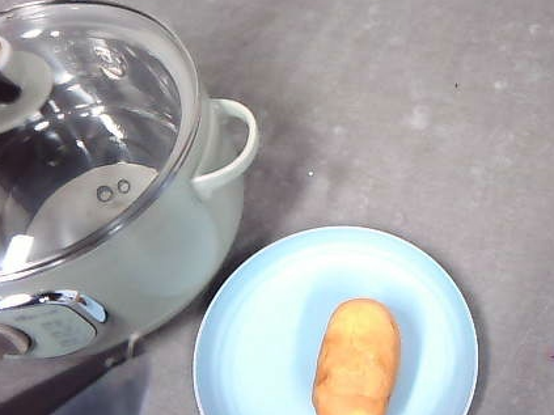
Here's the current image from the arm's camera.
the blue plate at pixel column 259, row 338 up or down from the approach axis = down
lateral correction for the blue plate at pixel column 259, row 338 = left
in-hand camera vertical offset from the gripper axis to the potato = 13.8 centimeters down
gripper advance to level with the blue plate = 27.0 centimeters
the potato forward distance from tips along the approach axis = 20.6 centimeters
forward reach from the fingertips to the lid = 35.7 centimeters
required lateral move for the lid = left
